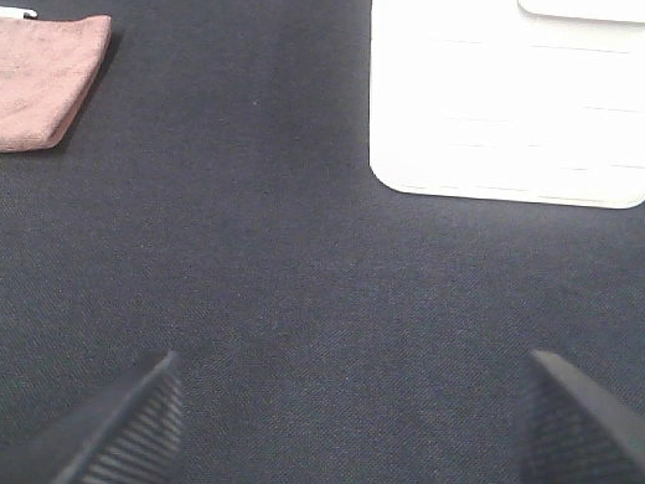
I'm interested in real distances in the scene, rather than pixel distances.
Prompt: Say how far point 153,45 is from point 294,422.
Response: Roughly 391 millimeters.

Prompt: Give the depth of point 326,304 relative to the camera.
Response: Roughly 400 millimeters.

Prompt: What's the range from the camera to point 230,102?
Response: Roughly 531 millimeters.

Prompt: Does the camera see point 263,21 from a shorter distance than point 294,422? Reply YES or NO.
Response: NO.

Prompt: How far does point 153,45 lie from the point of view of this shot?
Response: Roughly 581 millimeters.

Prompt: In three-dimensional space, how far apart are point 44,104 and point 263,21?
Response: Roughly 221 millimeters.

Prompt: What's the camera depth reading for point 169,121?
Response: Roughly 515 millimeters.

